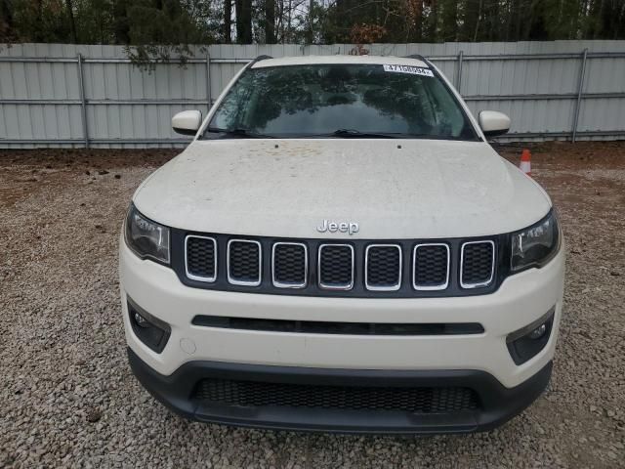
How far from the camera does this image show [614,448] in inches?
92.0

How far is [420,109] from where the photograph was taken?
10.7 ft

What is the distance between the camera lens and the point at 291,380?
188 cm

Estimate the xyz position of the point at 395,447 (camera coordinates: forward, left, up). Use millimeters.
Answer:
(2344, -358, -927)

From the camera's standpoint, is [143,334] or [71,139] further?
[71,139]

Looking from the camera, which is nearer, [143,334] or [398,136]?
[143,334]

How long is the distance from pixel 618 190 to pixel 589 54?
508 cm

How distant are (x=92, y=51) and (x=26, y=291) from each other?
8405mm

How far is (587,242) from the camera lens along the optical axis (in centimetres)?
534

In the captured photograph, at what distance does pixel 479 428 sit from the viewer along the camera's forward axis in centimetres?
193

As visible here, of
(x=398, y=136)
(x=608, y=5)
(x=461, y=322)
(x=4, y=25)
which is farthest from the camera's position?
(x=608, y=5)

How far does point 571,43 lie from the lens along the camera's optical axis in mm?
11742

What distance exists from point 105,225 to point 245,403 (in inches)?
180

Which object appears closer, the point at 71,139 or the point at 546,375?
the point at 546,375

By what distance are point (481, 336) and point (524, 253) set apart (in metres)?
0.37

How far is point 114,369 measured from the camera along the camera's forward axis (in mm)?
2959

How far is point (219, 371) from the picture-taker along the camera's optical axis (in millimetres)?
1902

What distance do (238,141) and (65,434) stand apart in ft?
5.50

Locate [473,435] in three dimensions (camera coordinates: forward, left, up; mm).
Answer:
(2438, -726, -907)

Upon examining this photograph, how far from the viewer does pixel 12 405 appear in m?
2.66

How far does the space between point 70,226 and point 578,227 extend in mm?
5608

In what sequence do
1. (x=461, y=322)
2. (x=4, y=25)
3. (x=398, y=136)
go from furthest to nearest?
1. (x=4, y=25)
2. (x=398, y=136)
3. (x=461, y=322)

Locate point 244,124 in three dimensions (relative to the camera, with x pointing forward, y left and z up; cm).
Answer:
(324, 41, 66)
